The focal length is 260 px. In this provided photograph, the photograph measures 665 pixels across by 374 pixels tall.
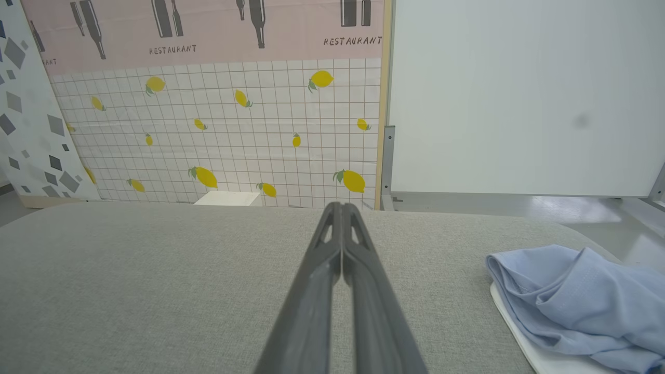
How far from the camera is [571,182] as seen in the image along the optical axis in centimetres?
100.3

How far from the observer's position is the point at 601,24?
776mm

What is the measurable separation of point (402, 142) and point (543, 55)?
0.538m

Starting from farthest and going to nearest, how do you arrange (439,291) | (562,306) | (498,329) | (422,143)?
(422,143), (439,291), (498,329), (562,306)

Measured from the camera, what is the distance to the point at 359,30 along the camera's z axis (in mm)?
744

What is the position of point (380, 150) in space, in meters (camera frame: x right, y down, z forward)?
(0.164, -0.120, 0.881)

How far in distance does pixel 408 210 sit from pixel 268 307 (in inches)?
38.55

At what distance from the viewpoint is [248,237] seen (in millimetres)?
379

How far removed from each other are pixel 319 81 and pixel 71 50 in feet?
2.959

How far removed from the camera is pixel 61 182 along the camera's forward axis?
1.137 m

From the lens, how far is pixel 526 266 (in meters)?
0.263

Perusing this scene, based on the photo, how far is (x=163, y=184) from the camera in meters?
1.061

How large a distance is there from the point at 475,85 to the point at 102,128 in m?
1.421

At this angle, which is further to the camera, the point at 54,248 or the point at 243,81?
the point at 243,81

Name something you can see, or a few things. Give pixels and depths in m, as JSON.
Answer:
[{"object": "garment", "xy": [576, 304], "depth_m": 0.207}]

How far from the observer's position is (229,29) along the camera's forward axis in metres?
0.780

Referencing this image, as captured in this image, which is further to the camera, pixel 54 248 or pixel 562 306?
pixel 54 248

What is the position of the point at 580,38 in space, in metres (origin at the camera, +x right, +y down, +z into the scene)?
(0.813, -0.486, 0.800)
